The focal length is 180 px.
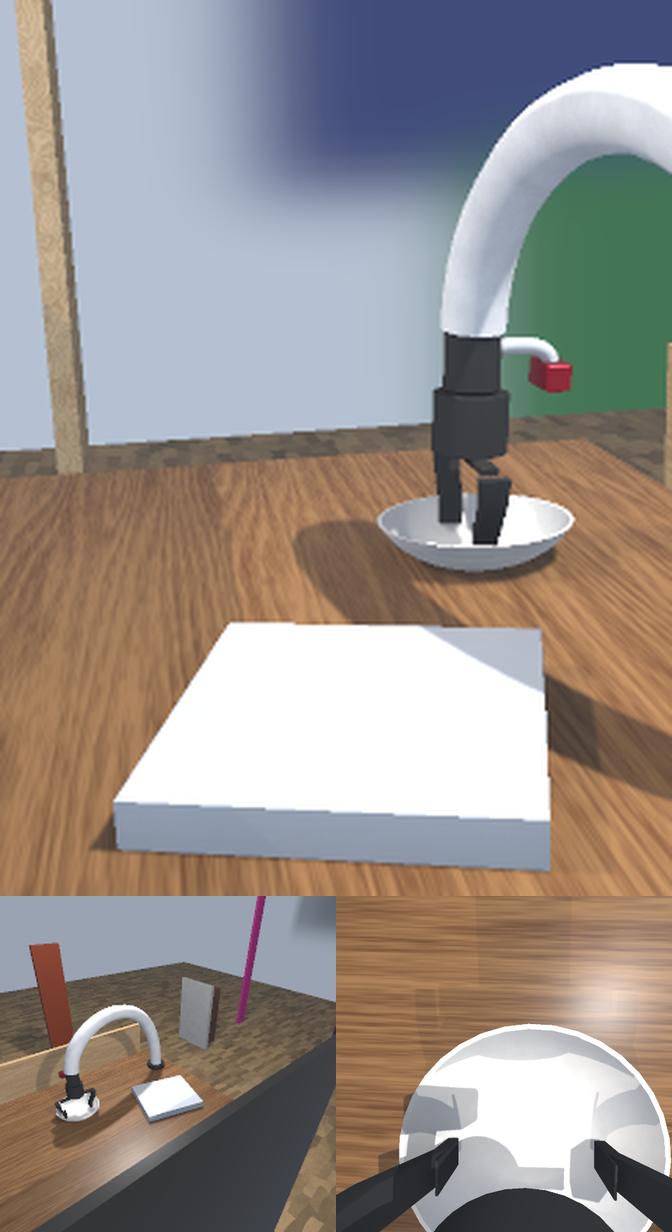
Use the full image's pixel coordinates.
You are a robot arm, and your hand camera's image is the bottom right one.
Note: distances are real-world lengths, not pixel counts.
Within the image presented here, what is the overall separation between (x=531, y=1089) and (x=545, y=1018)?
55 mm

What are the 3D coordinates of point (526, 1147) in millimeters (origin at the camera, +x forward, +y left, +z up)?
(140, -18, -65)

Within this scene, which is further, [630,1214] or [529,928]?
[529,928]

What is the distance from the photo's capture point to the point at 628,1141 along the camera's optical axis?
4.47 inches

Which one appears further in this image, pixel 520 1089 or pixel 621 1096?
pixel 520 1089

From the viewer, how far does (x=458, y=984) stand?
0.144 meters

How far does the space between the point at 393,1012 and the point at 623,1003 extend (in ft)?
0.583

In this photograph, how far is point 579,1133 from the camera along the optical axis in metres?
0.132

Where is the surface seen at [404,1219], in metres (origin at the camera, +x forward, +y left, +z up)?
(0.164, 0.082, -0.133)

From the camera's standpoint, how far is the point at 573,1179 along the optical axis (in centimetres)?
13.5

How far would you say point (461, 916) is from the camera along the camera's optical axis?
140mm

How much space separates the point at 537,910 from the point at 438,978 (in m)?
0.090

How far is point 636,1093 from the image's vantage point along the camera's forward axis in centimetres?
10.2

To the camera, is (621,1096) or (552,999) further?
(552,999)

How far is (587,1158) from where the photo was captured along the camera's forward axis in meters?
0.132

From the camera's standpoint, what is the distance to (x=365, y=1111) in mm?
163

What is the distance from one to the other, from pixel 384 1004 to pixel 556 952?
140 mm
